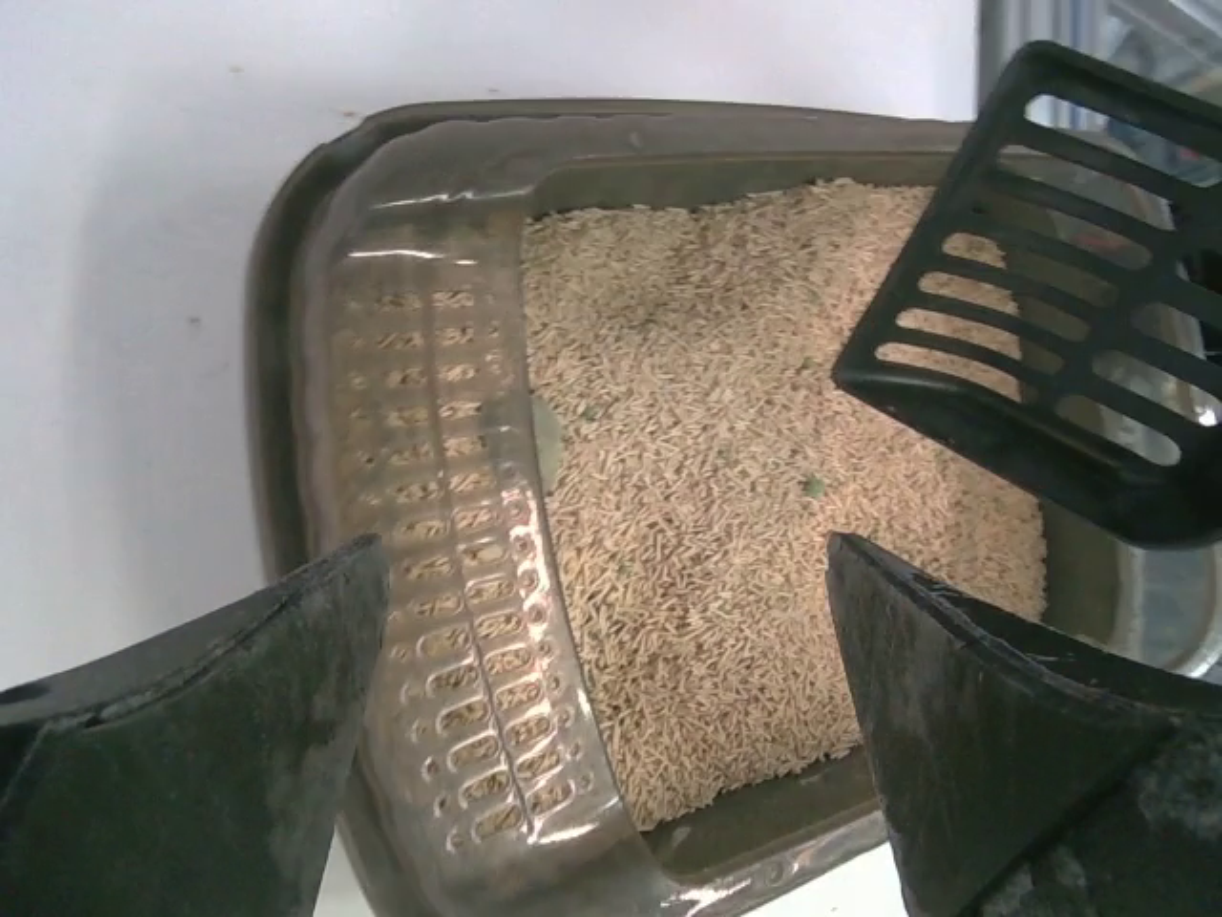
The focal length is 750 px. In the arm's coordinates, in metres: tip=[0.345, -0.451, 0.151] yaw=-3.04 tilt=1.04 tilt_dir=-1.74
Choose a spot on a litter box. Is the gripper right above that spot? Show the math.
Litter box: at (409, 209)
Spot straight below the gripper: (518, 548)
Gap right in the picture ≈ -0.032 m
Gap up in the picture ≈ 0.087 m
Picture right, in the arm's axes = (cos(yaw), sin(yaw)) = (cos(-3.04), sin(-3.04)) = (-0.995, -0.101)
Picture up, in the arm's axes = (-sin(yaw), cos(yaw)) = (0.101, -0.995)
Move = gap right · picture right + gap up · picture up = -0.032 · (-0.995, -0.101) + 0.087 · (0.101, -0.995) = (0.041, -0.083) m
Target = tip + move = (0.345, -0.451) + (0.041, -0.083) = (0.386, -0.534) m
Length of the move = √(0.041² + (-0.083)²) = 0.093 m
Lined up (within 0.02 m)? 0.093 ≥ 0.02, so no
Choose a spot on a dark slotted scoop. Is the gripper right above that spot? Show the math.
Dark slotted scoop: at (1156, 501)
Spot straight below the gripper: (518, 548)
Gap right in the picture ≈ 0.155 m
Gap up in the picture ≈ 0.010 m
Picture right, in the arm's axes = (cos(yaw), sin(yaw)) = (cos(-3.04), sin(-3.04)) = (-0.995, -0.101)
Picture up, in the arm's axes = (-sin(yaw), cos(yaw)) = (0.101, -0.995)
Move = gap right · picture right + gap up · picture up = 0.155 · (-0.995, -0.101) + 0.010 · (0.101, -0.995) = (-0.153, -0.026) m
Target = tip + move = (0.345, -0.451) + (-0.153, -0.026) = (0.192, -0.477) m
Length of the move = √((-0.153)² + (-0.026)²) = 0.155 m
Lined up (within 0.02 m)? 0.155 ≥ 0.02, so no
